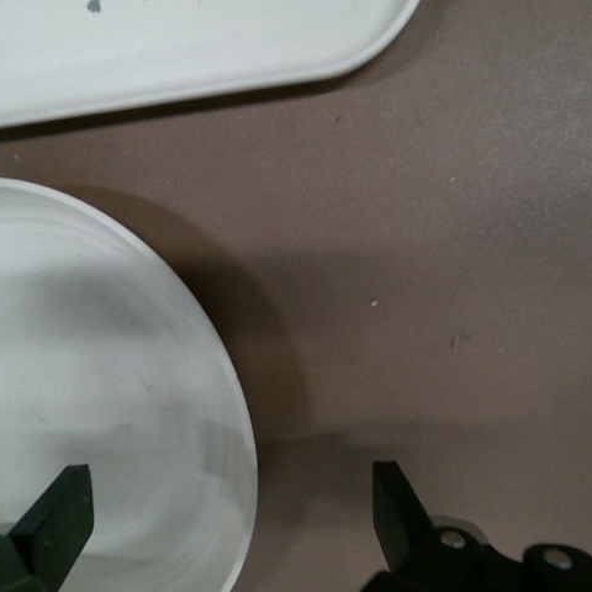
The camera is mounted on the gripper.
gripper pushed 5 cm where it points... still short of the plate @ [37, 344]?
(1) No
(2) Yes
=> (1)
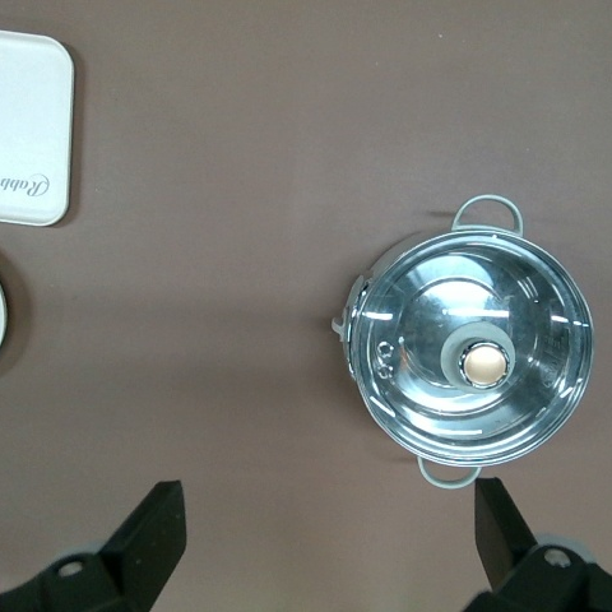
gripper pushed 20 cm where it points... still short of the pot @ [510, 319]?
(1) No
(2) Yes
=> (2)
